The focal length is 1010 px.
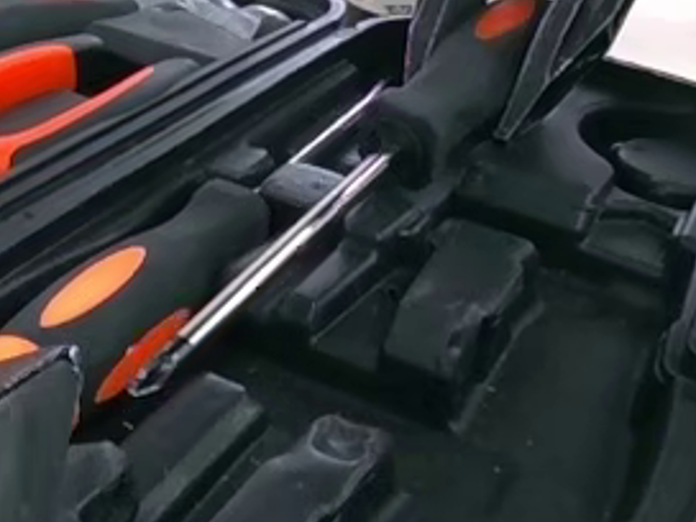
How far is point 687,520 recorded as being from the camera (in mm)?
160

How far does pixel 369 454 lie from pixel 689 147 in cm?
17.0

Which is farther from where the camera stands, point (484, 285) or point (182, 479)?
point (484, 285)

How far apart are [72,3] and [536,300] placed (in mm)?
169

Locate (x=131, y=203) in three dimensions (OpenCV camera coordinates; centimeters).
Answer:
(-4.8, -1.3, 22.7)

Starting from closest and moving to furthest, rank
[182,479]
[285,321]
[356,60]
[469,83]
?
[182,479], [285,321], [469,83], [356,60]

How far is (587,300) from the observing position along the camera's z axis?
0.240m

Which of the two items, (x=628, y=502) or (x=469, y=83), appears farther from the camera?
(x=469, y=83)

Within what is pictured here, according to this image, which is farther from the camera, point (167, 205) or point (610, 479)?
point (167, 205)

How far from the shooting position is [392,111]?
0.799 ft

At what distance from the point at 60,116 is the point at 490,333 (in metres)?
0.116

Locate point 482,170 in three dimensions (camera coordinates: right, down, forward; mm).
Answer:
(34, -23, 258)

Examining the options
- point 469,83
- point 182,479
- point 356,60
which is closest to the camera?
point 182,479

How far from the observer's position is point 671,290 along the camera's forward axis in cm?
23.7

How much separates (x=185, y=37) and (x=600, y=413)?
17.0 cm

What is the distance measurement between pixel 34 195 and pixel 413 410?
9.2cm

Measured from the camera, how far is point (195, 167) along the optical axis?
0.800 ft

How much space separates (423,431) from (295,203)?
0.064 m

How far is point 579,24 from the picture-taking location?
0.255m

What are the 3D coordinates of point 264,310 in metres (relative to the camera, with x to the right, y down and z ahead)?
(-0.017, 0.011, 0.210)

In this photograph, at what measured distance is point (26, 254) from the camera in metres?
0.202

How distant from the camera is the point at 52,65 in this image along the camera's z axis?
27.5 centimetres

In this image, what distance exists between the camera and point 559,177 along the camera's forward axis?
0.843 feet
